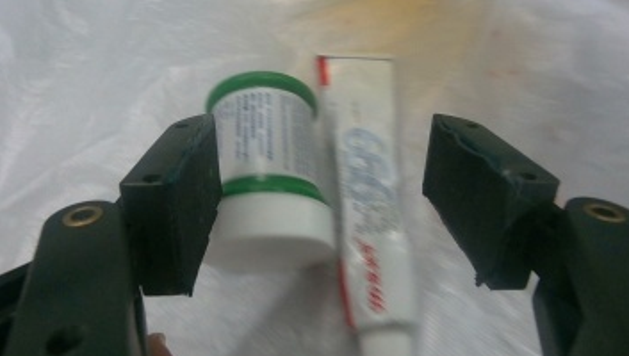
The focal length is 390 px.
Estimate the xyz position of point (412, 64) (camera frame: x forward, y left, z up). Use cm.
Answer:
(17.1, -4.3, 5.0)

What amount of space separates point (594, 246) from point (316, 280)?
3.29 inches

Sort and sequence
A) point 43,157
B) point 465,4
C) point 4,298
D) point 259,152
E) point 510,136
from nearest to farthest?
point 4,298 < point 259,152 < point 43,157 < point 510,136 < point 465,4

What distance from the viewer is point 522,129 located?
169mm

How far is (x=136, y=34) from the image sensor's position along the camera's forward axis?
0.164 meters

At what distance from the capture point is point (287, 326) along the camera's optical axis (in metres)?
0.125

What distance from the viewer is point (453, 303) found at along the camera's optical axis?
134 mm

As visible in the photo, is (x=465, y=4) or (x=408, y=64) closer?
(x=408, y=64)

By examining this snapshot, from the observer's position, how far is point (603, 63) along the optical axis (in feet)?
0.626

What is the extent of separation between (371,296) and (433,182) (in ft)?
0.128

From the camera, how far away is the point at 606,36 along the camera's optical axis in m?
0.199

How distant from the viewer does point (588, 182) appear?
6.34 inches

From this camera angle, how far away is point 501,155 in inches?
3.31

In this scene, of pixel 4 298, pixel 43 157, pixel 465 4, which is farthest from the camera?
pixel 465 4

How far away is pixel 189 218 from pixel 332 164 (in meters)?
0.076

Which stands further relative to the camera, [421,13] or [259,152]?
[421,13]

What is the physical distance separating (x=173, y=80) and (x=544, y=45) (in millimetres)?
176

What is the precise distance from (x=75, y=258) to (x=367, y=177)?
0.331 ft

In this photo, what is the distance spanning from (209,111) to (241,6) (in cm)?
7.5

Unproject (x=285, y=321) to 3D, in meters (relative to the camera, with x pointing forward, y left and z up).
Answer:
(0.125, 0.009, -0.046)

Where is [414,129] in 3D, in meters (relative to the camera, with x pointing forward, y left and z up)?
(0.159, -0.041, 0.020)

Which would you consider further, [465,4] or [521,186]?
[465,4]

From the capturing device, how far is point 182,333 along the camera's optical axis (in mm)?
120
